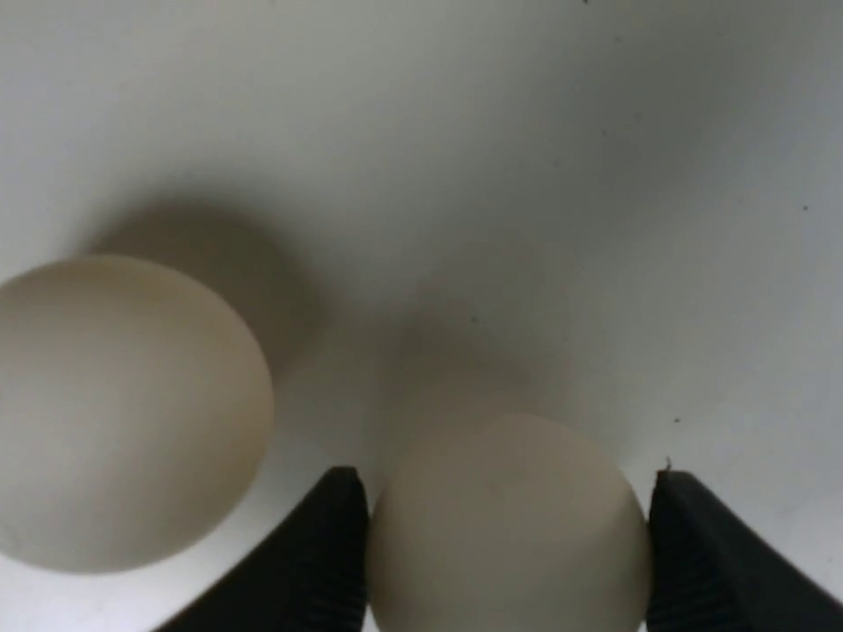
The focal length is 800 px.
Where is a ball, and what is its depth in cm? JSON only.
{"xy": [99, 401], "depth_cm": 8.7}
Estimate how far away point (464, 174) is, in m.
0.128
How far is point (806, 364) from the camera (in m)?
0.141
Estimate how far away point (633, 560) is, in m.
0.105
